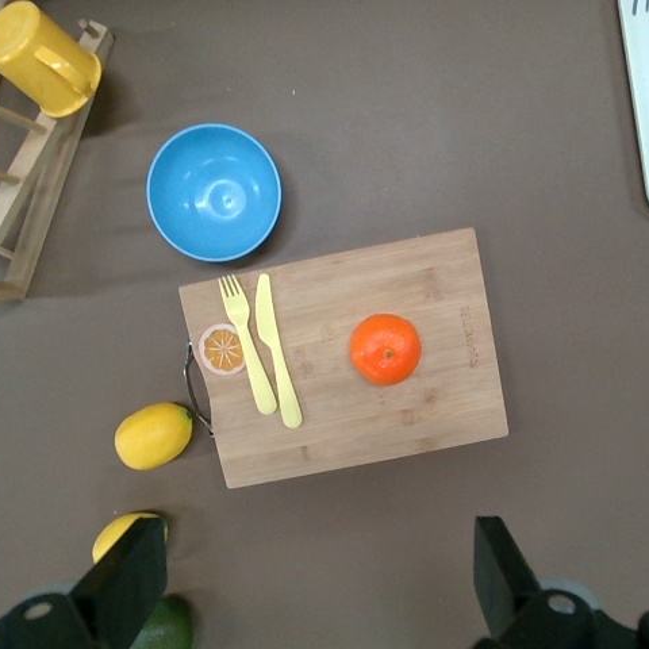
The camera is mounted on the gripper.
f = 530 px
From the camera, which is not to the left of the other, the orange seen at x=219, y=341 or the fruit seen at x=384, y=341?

the fruit

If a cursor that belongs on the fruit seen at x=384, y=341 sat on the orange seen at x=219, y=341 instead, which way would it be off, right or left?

left

